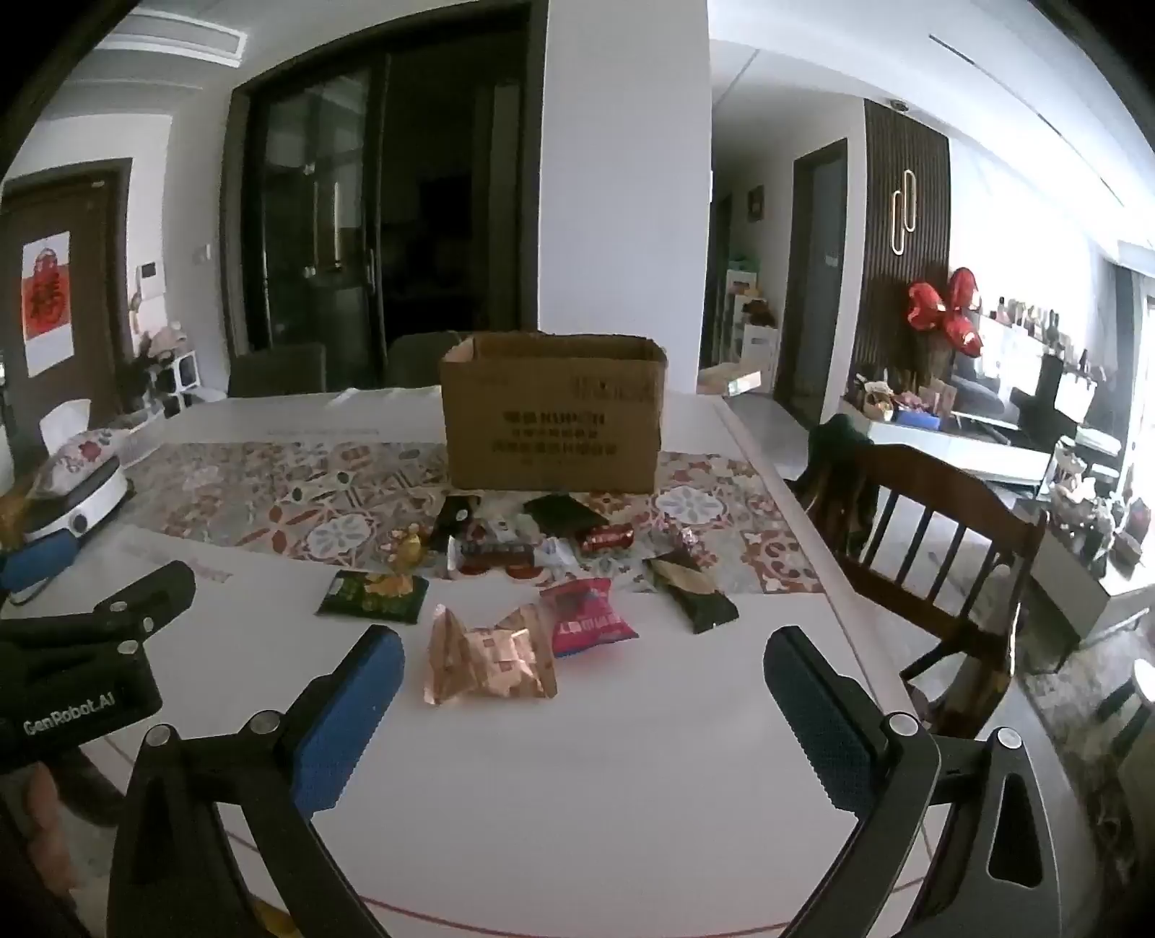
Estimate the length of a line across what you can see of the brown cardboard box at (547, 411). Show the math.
True size ≈ 22.6 cm
Opposite edges: (443, 409), (660, 415)
Size in the image = √((660 - 443)² + (415 - 409)²) = 217 px
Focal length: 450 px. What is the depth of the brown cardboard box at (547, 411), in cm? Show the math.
Distance = focal length × true size / size in the image = 450 × 22.6 / 217 = 46.9 cm
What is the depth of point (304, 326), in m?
1.650
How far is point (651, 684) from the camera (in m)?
0.275
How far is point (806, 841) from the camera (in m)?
0.167
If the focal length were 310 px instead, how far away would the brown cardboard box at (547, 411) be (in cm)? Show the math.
Distance = focal length × true size / size in the image = 310 × 22.6 / 217 = 32.3 cm
